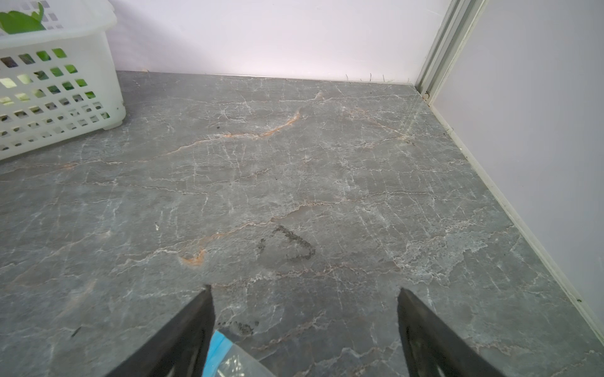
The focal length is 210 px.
**Question:** depth from camera for the point at (354, 222)
(in centimeters) Just the number.
**Answer:** 20.3

**Question:** The point at (271, 44) — depth in centimeters? Just the number.
**Answer:** 37.1

**Question:** distance camera the point at (267, 295)
(in centimeters) Just the number.
**Answer:** 15.9

**Question:** Straight-line distance, the point at (271, 44) to the point at (150, 104) in centimeters? Just the number.
**Answer:** 21.3

**Question:** How far is the point at (354, 222) away from the point at (267, 295) in centimeters? Just the number.
**Answer:** 9.7

**Question:** Can you tell how far the point at (351, 309) is from the camera in centimeters? Just the number.
**Answer:** 15.7

**Question:** Estimate the camera's range to the point at (150, 104). (in centimeters) Just the number.
**Answer:** 29.7

**Question:** How far apart, point to point, are the point at (428, 160) and the point at (261, 172) in centimeters? Just the number.
**Answer:** 20.6

